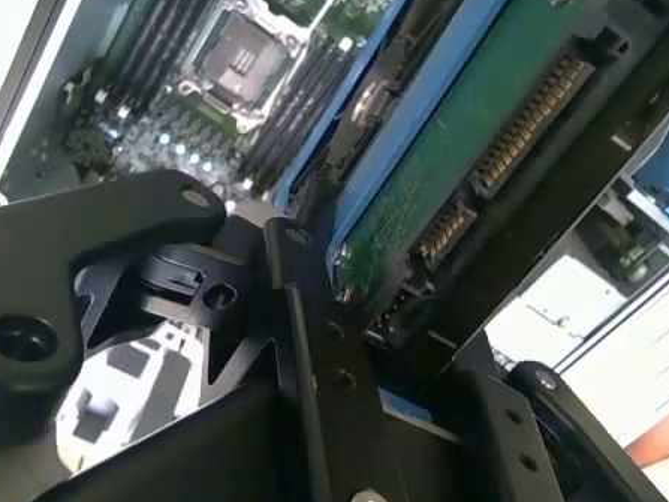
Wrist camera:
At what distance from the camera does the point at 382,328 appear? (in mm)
I'd estimate 113 mm.
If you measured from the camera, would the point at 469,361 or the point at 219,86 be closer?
Closer: the point at 469,361
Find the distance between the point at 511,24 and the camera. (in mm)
The point at 511,24 sits about 106 mm away.
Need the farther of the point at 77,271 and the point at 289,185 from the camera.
The point at 289,185 lies farther out.
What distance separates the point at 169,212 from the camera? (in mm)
I'd estimate 101 mm.
